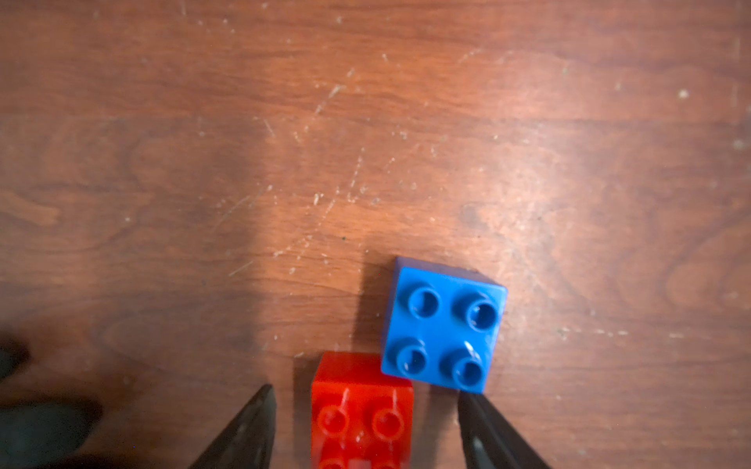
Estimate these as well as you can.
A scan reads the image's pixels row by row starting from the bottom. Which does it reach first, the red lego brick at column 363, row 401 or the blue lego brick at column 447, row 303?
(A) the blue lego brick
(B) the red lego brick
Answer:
B
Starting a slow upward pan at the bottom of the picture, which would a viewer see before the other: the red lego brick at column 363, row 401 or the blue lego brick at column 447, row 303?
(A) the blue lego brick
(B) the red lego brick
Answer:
B
